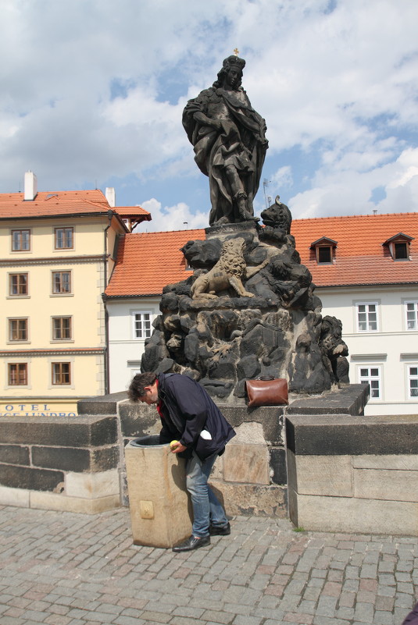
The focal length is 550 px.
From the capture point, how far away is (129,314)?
79.9 feet

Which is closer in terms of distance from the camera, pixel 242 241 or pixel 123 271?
pixel 242 241

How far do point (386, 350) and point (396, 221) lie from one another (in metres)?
6.34

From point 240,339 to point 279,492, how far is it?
176 centimetres

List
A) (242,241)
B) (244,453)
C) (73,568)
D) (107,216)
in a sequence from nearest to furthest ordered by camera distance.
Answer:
(73,568)
(244,453)
(242,241)
(107,216)

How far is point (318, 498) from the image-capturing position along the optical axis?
3.92 m

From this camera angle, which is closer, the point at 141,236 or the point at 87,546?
the point at 87,546

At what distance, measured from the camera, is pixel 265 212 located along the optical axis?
6867 millimetres

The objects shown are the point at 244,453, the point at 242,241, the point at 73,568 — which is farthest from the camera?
the point at 242,241

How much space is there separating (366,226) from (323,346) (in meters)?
19.9

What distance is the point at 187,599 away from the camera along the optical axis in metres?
3.03

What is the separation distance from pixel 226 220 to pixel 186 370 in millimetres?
2361

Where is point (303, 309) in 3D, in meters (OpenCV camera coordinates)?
(1.07, -0.04, 6.16)

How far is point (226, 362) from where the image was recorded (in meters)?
5.53

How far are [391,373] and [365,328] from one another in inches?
82.7

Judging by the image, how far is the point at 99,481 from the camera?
4.73 meters

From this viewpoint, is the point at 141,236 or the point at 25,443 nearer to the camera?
the point at 25,443

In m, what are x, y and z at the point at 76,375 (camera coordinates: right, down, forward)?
(-6.02, 2.87, 24.75)

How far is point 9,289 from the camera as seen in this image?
26.0 metres

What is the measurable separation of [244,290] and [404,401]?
1798 cm

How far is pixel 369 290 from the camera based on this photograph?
73.8 feet

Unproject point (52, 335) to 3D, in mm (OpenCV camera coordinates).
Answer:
(-7222, 1083, 25234)

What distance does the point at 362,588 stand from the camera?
3041mm
